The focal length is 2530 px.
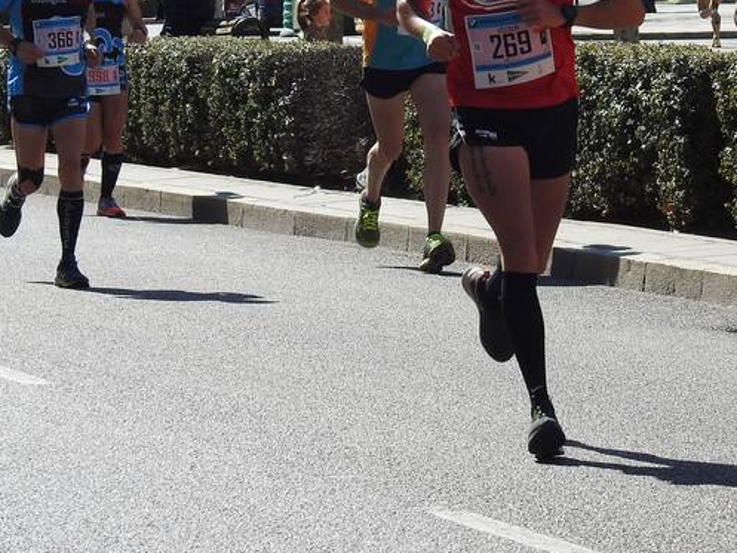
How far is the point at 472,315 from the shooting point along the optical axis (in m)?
11.2

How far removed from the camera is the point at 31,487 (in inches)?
294

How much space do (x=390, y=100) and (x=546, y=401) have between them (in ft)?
18.2

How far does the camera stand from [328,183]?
56.2 feet

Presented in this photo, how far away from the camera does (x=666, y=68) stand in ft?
42.9

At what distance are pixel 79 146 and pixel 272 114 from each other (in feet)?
15.7

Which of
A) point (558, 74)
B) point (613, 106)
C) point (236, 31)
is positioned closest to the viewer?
point (558, 74)

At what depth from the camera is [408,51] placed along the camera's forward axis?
12934 mm

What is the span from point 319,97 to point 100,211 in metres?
1.65

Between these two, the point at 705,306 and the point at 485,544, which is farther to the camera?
the point at 705,306

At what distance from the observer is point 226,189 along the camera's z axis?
1704cm

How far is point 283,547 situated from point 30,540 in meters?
0.69

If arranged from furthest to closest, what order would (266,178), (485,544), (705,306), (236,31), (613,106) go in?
(236,31), (266,178), (613,106), (705,306), (485,544)

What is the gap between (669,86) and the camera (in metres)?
13.0

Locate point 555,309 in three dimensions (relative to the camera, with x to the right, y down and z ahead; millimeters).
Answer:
(848, 149, 11500)

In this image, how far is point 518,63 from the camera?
302 inches

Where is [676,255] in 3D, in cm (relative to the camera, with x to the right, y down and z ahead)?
(148, -10, 1211)

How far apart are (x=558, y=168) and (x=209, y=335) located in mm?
3232

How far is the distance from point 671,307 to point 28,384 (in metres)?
3.31

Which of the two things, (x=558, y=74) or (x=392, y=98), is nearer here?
(x=558, y=74)

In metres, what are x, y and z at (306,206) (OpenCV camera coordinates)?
(-0.38, -0.43, 15.50)

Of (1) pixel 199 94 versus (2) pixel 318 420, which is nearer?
(2) pixel 318 420

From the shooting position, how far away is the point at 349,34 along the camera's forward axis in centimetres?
4526
